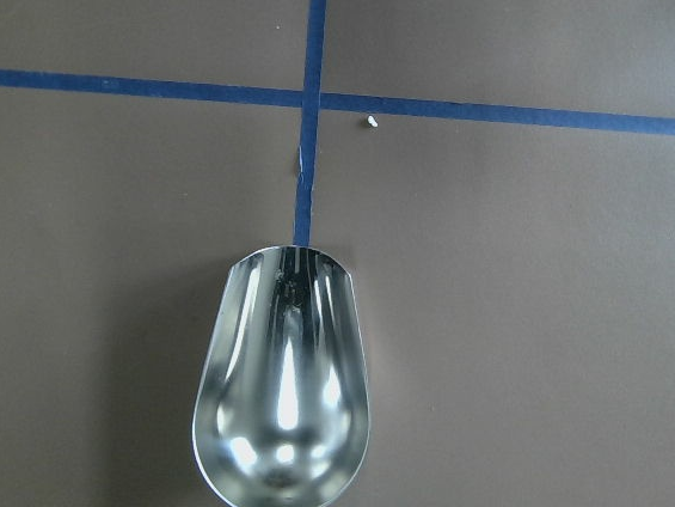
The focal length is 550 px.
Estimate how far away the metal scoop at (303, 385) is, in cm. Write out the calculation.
Actual size ≈ 9.4 cm
Opposite edges: (200, 385), (366, 385)
Apparent size = 366 - 200 = 166 px
Distance from the camera = focal length * actual size / apparent size = 550 * 9.4 / 166 = 31.1 cm
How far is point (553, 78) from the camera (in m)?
0.341
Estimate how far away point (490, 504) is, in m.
0.353
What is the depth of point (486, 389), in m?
0.349
